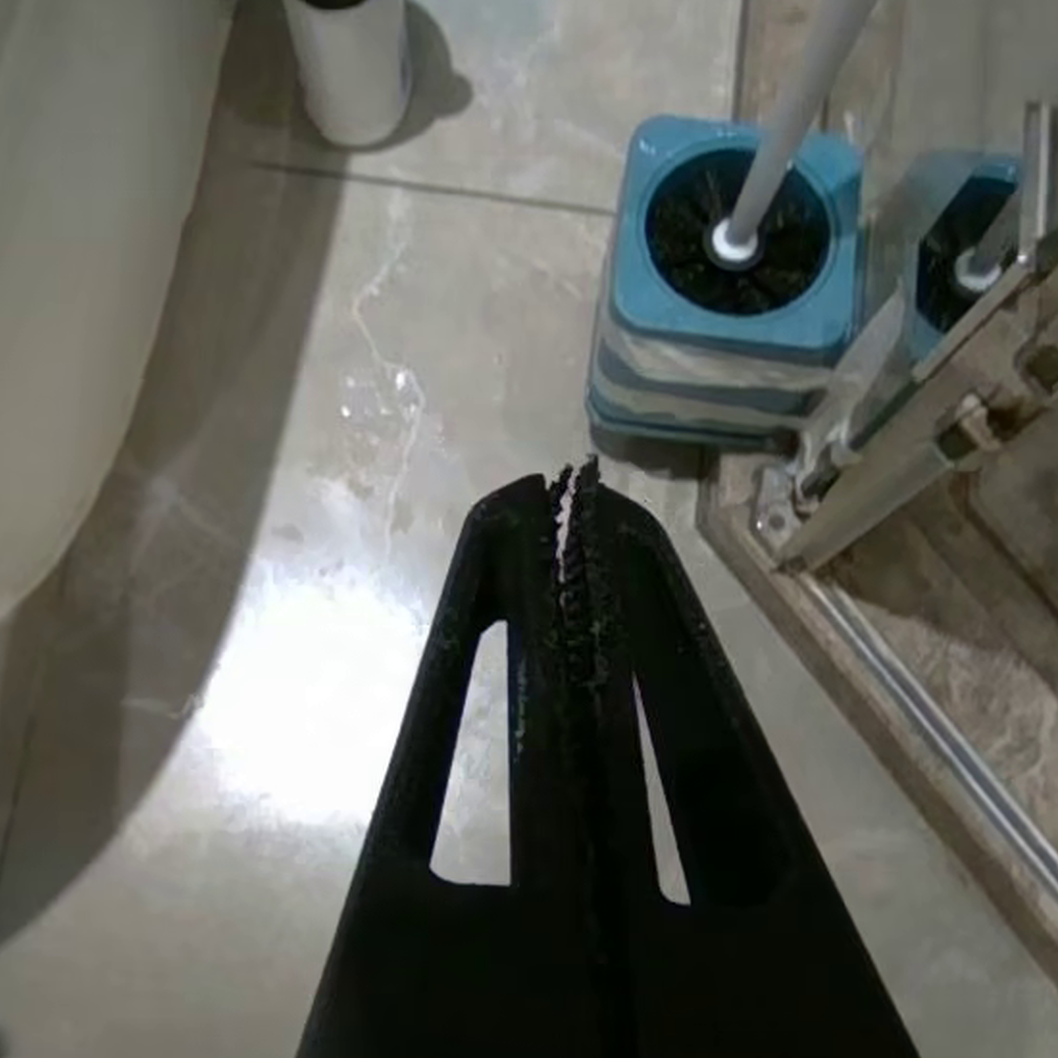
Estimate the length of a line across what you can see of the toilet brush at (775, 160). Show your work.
True size ~ 9.5 cm
Edges: (635, 136), (858, 175)
Size in pixels = sqrt((858 - 635)**2 + (175 - 136)**2) = 226 px
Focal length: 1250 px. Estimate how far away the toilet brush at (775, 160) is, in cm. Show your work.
Depth = focal length * true size / size in pixels = 1250 * 9.5 / 226 = 52.5 cm
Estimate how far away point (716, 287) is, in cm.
53.1
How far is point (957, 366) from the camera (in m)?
0.40
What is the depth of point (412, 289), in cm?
70.6
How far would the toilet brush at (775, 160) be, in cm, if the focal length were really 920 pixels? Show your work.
Depth = focal length * true size / size in pixels = 920 * 9.5 / 226 = 38.7 cm
